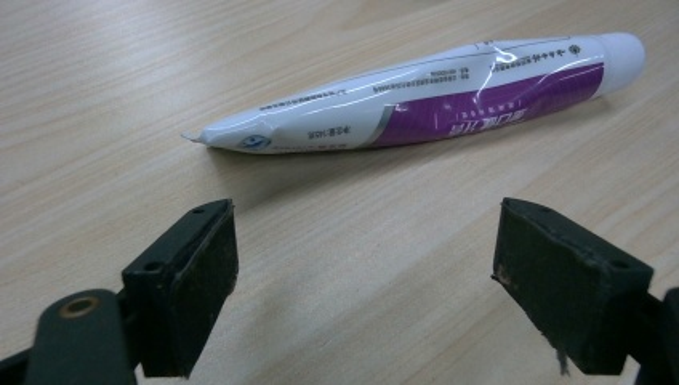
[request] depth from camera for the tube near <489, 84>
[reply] It's roughly 148 millimeters from the lens.
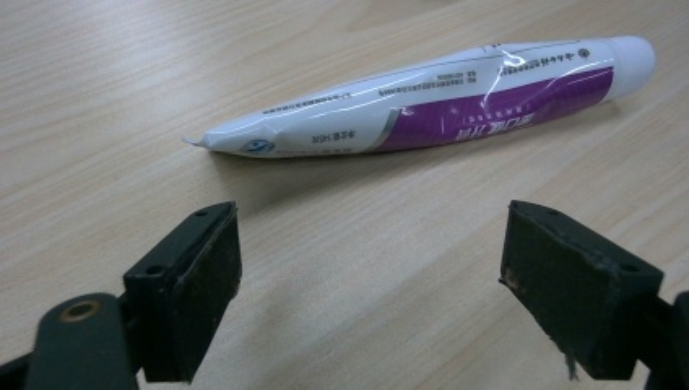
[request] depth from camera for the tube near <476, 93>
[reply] It's roughly 146 millimeters from the lens.
